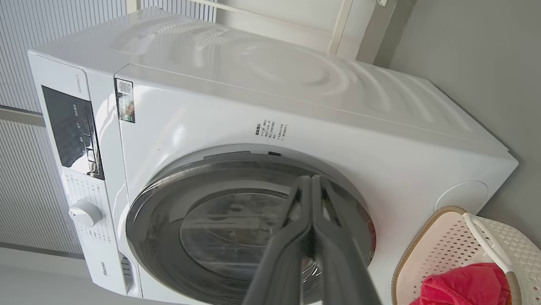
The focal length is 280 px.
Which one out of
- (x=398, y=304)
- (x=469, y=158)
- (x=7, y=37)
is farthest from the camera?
(x=7, y=37)

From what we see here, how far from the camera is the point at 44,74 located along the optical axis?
1.398 feet

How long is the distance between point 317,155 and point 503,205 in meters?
0.403

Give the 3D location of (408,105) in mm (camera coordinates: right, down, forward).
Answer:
(306, -106, 594)

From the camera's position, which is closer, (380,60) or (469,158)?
(469,158)

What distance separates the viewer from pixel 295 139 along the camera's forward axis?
1.489 feet

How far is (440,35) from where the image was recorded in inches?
32.93

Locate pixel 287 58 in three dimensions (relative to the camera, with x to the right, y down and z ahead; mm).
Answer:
(40, -232, 693)

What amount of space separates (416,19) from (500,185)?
2.524ft

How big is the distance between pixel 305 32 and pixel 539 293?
4.157ft

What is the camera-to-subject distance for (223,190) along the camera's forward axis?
0.503 meters

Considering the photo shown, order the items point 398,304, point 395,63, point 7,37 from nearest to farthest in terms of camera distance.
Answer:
point 398,304 < point 395,63 < point 7,37

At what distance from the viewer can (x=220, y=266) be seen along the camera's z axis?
0.669 meters

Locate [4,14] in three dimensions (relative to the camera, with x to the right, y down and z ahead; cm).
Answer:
(-123.3, -63.8, 137.7)

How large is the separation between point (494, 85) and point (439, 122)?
0.193 metres

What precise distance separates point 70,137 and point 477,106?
843 mm

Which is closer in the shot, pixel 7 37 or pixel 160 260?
pixel 160 260

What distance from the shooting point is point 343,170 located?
18.93 inches

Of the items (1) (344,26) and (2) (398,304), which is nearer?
(2) (398,304)

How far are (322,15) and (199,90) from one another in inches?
41.41

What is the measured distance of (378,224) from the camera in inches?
21.63

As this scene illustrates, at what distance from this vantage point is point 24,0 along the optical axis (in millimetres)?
1342

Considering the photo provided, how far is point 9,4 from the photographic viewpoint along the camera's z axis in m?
1.352
